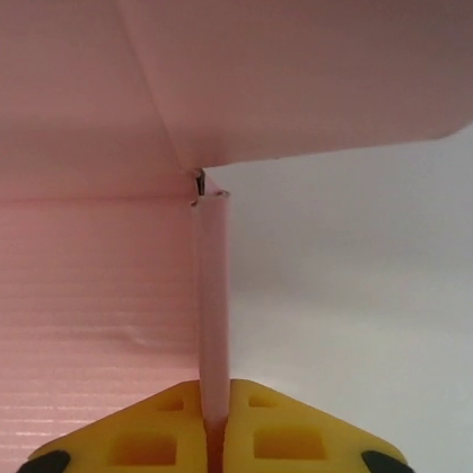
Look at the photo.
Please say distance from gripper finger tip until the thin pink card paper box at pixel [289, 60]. 8.4 centimeters
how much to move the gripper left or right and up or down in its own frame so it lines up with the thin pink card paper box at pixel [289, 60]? 1.8 centimeters right / 6.5 centimeters up
